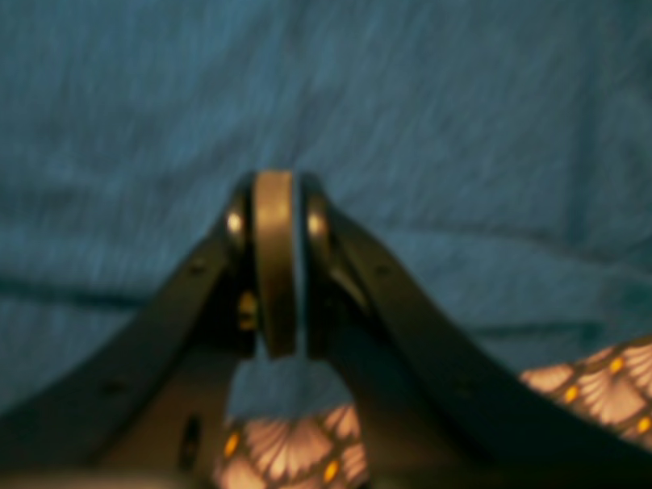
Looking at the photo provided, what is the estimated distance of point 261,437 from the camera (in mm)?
161

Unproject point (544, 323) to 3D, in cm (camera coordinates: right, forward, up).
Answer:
(9.0, 19.1, -3.2)

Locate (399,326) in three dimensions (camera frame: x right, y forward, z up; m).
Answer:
(0.011, 0.069, -0.013)

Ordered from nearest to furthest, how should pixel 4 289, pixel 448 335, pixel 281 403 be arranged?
1. pixel 448 335
2. pixel 4 289
3. pixel 281 403

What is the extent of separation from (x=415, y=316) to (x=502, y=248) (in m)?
0.13

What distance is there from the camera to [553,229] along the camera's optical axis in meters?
0.20

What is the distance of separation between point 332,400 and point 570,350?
10.4 cm

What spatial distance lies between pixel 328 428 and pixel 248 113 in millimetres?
124

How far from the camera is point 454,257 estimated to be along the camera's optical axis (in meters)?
0.18

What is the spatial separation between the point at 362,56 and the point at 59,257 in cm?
13.9

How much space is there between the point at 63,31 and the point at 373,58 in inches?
4.71

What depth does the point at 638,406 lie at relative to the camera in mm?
207

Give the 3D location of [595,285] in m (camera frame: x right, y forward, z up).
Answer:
(0.116, 0.200, -0.017)

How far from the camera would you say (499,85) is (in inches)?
7.80

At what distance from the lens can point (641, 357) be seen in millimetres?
209

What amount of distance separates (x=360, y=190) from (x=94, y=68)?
0.11 m

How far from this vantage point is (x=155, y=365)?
0.196 feet

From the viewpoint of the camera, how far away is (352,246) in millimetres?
88

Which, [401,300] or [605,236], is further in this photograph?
[605,236]

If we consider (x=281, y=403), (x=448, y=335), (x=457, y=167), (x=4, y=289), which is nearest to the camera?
(x=448, y=335)

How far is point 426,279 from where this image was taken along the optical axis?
177mm

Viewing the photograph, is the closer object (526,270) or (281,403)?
(281,403)

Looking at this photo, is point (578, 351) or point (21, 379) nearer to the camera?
point (21, 379)
